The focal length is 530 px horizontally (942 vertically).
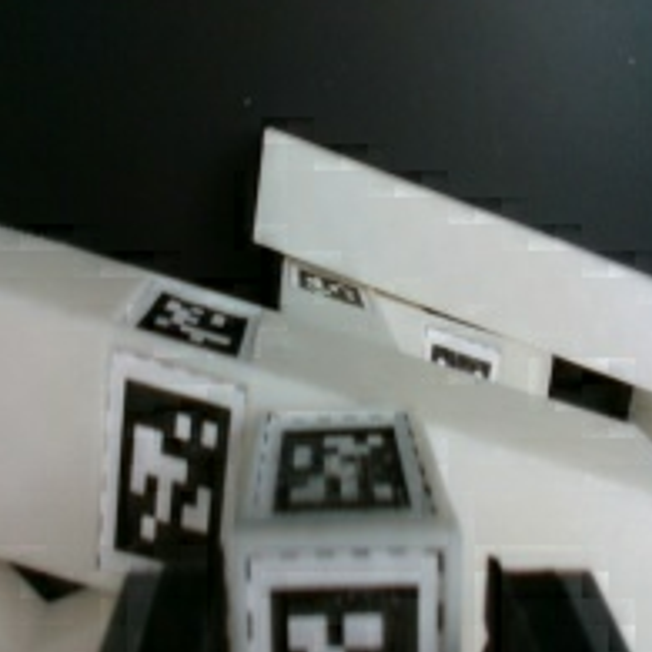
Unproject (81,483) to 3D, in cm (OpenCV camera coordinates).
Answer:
(-4.8, 1.7, 10.3)

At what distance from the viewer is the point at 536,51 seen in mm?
193

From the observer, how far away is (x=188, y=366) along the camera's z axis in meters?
0.100

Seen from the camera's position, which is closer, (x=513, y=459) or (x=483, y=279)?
(x=513, y=459)

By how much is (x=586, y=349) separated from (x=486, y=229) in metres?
0.042

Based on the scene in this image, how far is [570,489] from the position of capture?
4.36 inches

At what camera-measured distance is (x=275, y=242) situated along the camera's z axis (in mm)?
167

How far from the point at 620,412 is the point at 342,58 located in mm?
131

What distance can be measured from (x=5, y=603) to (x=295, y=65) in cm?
13.0

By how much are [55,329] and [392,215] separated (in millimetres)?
101

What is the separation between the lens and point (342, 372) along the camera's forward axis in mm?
111

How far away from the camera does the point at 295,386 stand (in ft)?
0.333

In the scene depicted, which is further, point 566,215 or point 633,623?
point 566,215

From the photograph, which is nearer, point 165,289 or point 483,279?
point 165,289

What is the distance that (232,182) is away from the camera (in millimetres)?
193

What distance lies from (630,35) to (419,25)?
7.7 centimetres

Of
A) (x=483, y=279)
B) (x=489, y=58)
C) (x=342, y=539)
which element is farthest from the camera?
(x=489, y=58)

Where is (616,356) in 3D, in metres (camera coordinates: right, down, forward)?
(0.096, 0.006, 0.177)

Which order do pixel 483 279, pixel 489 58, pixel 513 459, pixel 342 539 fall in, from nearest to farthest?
pixel 342 539 < pixel 513 459 < pixel 483 279 < pixel 489 58

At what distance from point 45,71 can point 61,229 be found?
31 millimetres

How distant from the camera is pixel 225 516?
0.104 meters

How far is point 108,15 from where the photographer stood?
18.5cm

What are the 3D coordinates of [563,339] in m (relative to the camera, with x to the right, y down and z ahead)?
(0.078, 0.002, 0.175)
